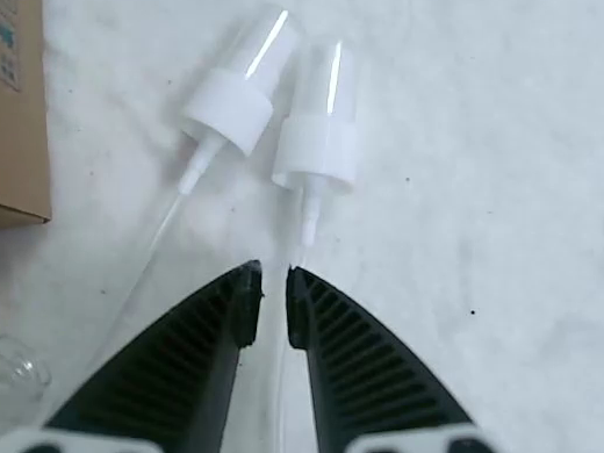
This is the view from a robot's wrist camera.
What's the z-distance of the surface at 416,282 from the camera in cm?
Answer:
15.7 cm
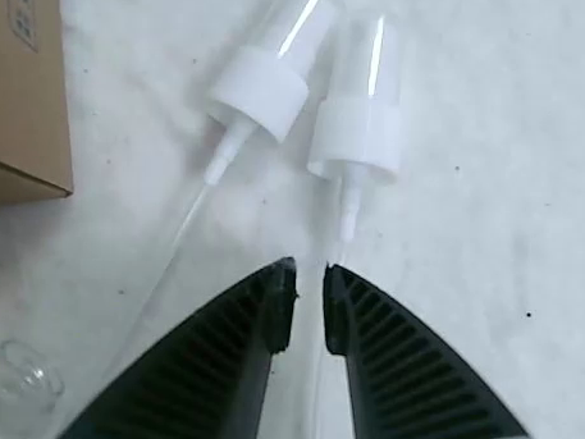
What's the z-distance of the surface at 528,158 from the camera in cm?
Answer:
15.8 cm
